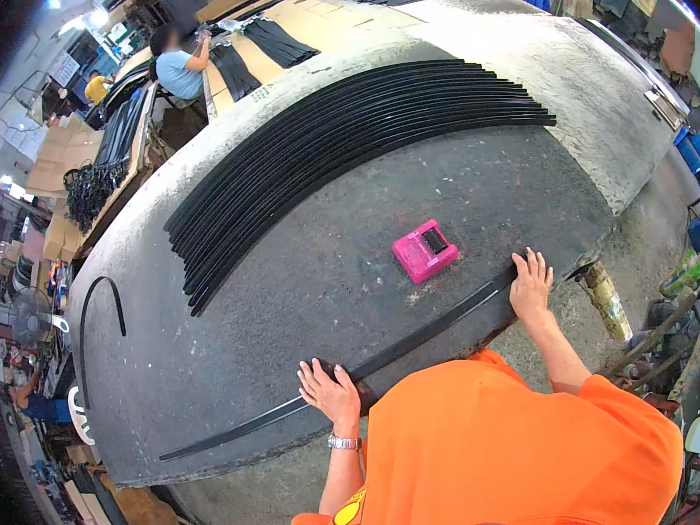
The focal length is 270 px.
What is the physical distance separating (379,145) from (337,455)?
0.732 metres

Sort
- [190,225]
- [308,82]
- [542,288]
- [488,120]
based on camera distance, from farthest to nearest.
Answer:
[308,82]
[190,225]
[488,120]
[542,288]

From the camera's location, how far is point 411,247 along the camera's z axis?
55.4 centimetres

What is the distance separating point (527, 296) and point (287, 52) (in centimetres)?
141.2

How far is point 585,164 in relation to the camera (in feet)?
1.947

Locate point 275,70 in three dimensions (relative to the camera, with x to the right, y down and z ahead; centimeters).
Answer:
(-35.3, -86.3, 95.7)

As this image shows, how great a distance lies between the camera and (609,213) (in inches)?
18.61

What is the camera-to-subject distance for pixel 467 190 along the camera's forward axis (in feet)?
1.948

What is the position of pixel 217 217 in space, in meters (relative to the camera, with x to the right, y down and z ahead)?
(-0.398, -0.137, 0.732)

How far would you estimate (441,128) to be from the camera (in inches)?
25.55

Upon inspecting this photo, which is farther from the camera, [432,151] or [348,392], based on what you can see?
[432,151]

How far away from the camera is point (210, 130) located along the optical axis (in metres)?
0.953

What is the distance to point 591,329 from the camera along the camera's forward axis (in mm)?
1099

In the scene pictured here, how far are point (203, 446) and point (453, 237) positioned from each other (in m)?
0.869

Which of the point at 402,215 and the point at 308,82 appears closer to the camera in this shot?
the point at 402,215

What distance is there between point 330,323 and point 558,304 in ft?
4.434

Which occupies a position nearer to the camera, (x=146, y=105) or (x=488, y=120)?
(x=488, y=120)

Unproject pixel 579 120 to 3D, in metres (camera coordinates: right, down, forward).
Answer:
(0.857, -0.559, 0.634)

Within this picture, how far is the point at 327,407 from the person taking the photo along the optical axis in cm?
48.3

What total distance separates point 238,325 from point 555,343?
71.2 centimetres

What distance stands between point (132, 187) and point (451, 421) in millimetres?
1630

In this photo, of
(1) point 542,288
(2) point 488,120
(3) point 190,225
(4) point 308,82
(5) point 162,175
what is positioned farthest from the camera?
(5) point 162,175

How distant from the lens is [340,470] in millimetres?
377
